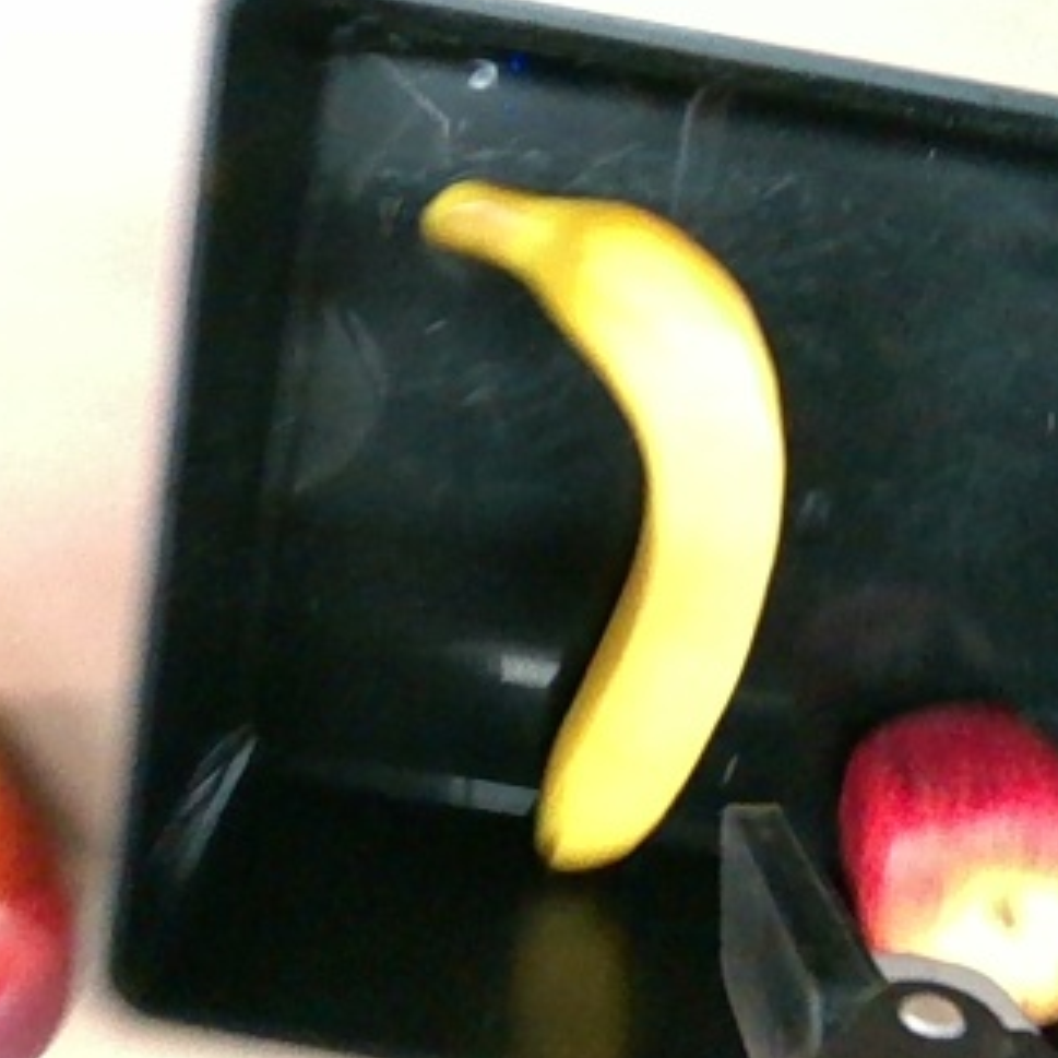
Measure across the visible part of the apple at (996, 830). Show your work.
Physical size ≈ 6.7 cm
Edge pixels: (942, 960), (1039, 731)
Apparent size = √((1039 - 942)² + (960 - 731)²) = 249 px
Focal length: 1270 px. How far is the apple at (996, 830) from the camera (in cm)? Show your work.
Depth = focal length × physical size / apparent size = 1270 × 6.7 / 249 = 34.2 cm
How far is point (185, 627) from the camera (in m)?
0.298
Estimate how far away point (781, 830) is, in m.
0.141
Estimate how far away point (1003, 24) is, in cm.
31.9
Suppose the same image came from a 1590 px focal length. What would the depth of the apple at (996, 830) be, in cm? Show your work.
Depth = focal length × physical size / apparent size = 1590 × 6.7 / 249 = 42.8 cm
